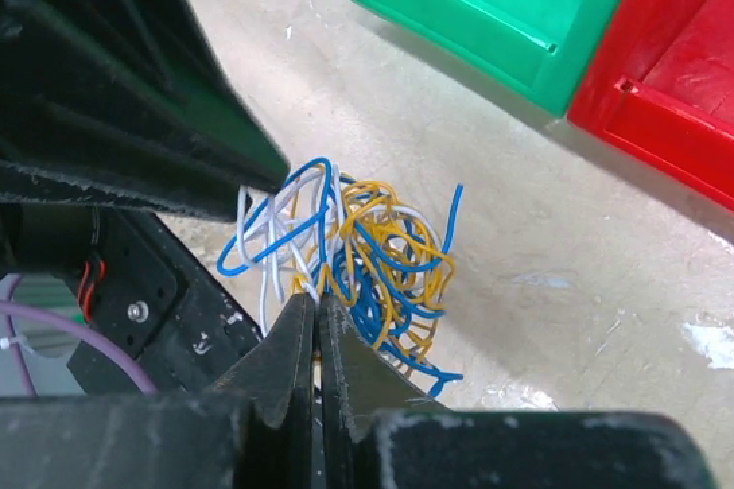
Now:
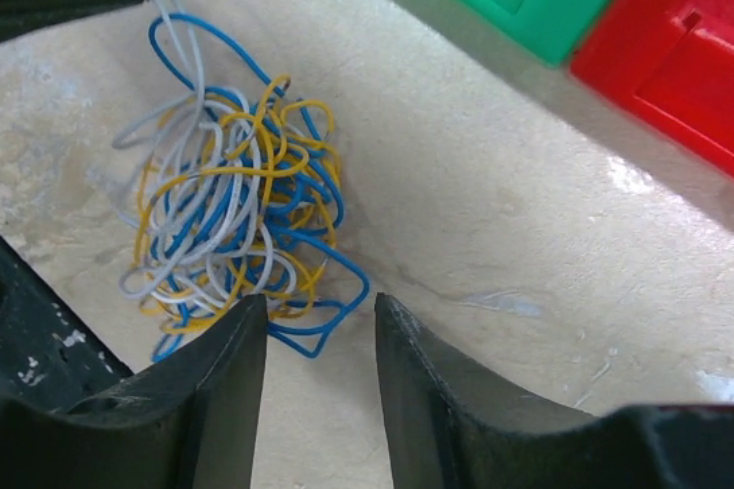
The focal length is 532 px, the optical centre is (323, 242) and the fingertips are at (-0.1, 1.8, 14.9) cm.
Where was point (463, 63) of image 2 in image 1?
[508, 120]
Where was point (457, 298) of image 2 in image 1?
[508, 278]
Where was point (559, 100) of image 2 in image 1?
[572, 140]
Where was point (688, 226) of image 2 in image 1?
[668, 221]
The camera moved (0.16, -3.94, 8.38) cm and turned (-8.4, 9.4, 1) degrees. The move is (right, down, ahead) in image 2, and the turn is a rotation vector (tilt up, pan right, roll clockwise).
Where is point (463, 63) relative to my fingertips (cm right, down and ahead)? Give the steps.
Match in image 1: (508, 120)
Lens distortion: small
Corrected for the turn = (508, 120) rotated by (8.4, -9.4, -1) degrees = (418, 39)
Shift in x = 418 - 463 = -45 px
Pixels from centre = 418 - 323 = 95 px
Depth = (focal length * move right - pixels from centre * move ahead) / shift = (532 * 0.16 - 95 * 8.38) / (-45) = (85.12 - 796.1) / (-45) = -710.98 / (-45) = 15.8 cm
Right of the camera = (x - centre x) * depth / focal length = (463 - 323) * 15.8 / 532 = 4.2 cm
Down from the camera = (y - centre y) * depth / focal length = (63 - 242) * 15.8 / 532 = -5.3 cm
From the fingertips = (right, down, depth) - fingertips = (4.2, -5.3, 15.8) - (-0.1, 1.8, 14.9) = (4.3, -7.1, 0.9) cm
Would closing now pinch that exact spot? no
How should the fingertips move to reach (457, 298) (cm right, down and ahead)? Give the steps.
Match in image 1: (508, 278)
Lens distortion: small
Corrected for the turn = (508, 278) rotated by (8.4, -9.4, -1) degrees = (415, 197)
Shift in y = 197 - 298 = -101 px
Pixels from centre = 197 - 242 = -45 px
Depth = (focal length * move down - pixels from centre * move ahead) / shift = (532 * (-3.94) - (-45) * 8.38) / (-101) = (-2096.08 - (-377.1)) / (-101) = -1718.98 / (-101) = 17.0 cm
Right of the camera = (x - centre x) * depth / focal length = (457 - 323) * 17.0 / 532 = 4.3 cm
Down from the camera = (y - centre y) * depth / focal length = (298 - 242) * 17.0 / 532 = 1.8 cm
From the fingertips = (right, down, depth) - fingertips = (4.3, 1.8, 17.0) - (-0.1, 1.8, 14.9) = (4.4, 0.0, 2.1) cm
Would closing now pinch that exact spot? maybe
